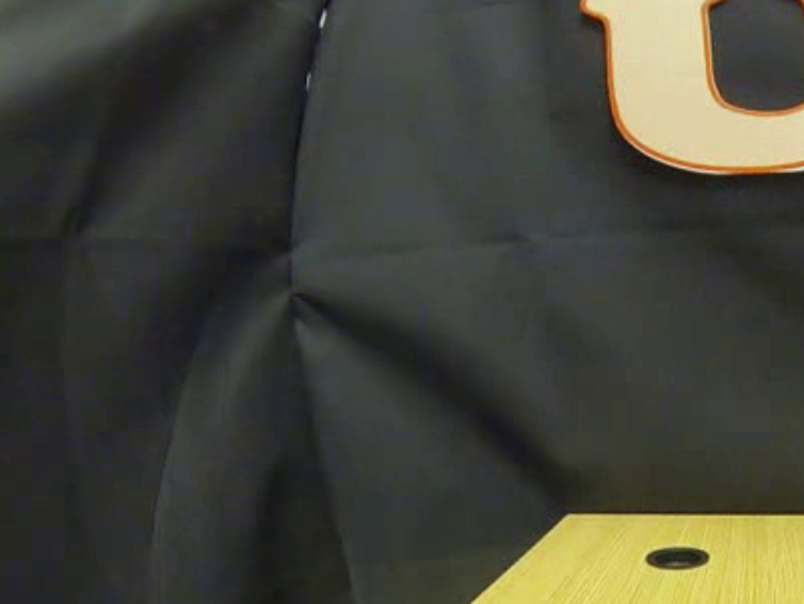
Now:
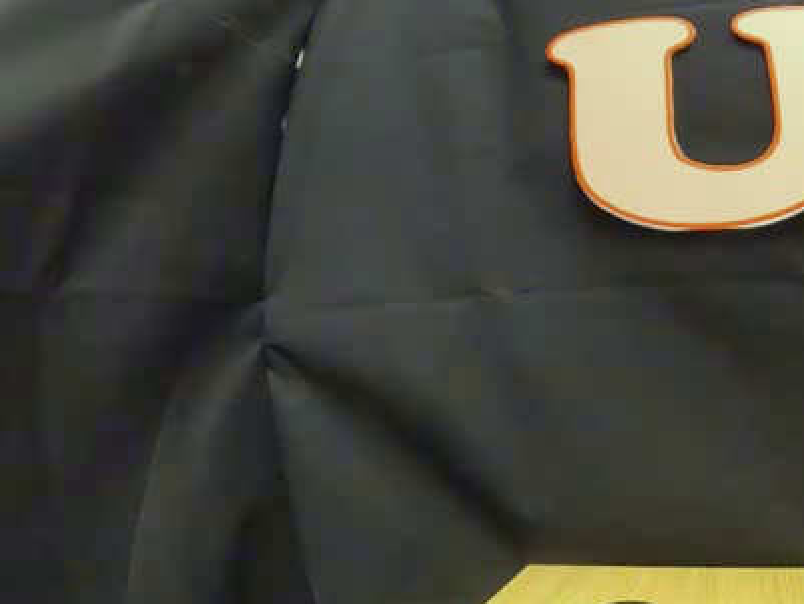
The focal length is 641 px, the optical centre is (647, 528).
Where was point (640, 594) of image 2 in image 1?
[688, 541]
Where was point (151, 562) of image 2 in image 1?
[178, 518]
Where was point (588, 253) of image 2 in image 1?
[629, 198]
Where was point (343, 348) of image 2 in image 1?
[377, 296]
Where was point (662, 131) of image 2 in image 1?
[702, 79]
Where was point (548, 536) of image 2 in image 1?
[590, 485]
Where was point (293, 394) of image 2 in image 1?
[324, 343]
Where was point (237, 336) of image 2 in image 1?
[265, 285]
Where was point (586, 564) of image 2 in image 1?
[629, 513]
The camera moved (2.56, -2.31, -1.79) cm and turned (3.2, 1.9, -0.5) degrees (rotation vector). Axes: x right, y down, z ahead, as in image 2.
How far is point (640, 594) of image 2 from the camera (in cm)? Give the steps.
Match in image 1: (688, 541)
Lens distortion: too large to triangulate
Depth by eye: about 62.1 cm
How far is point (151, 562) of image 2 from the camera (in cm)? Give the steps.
Match in image 1: (178, 518)
Lens distortion: too large to triangulate
Depth by eye: about 42.9 cm
